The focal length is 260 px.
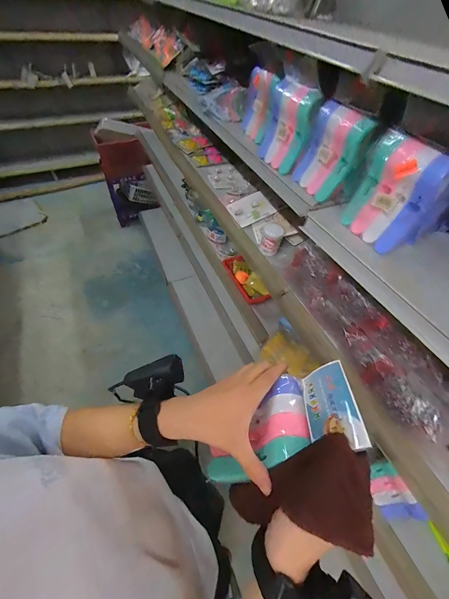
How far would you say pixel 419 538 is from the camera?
70.8cm

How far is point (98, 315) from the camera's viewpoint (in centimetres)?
181.4

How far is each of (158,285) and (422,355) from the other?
65.83 inches

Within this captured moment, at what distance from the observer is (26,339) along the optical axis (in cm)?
162.5

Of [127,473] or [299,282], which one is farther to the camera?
[299,282]

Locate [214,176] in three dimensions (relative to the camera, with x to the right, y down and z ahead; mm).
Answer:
(-40, -473, 985)

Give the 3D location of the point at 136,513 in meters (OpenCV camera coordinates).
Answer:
(-0.092, 0.223, 0.268)

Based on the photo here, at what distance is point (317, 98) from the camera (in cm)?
43.0

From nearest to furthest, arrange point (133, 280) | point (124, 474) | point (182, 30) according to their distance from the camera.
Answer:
point (124, 474)
point (182, 30)
point (133, 280)

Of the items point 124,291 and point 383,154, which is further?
point 124,291

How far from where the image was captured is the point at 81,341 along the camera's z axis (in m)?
1.76

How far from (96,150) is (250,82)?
5.972 feet

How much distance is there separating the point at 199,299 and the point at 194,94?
1276 mm

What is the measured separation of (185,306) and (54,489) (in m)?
1.72

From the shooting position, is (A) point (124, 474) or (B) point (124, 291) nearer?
(A) point (124, 474)

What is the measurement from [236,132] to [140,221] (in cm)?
180.3

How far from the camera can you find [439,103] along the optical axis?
300mm

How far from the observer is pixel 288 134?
1.602ft

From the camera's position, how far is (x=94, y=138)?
186.6 cm

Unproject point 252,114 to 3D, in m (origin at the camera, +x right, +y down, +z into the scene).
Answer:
(0.067, -0.449, 0.622)

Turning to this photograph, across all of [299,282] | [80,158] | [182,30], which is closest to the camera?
[299,282]

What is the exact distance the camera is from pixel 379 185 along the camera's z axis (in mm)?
369

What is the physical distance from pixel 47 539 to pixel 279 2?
2.621ft
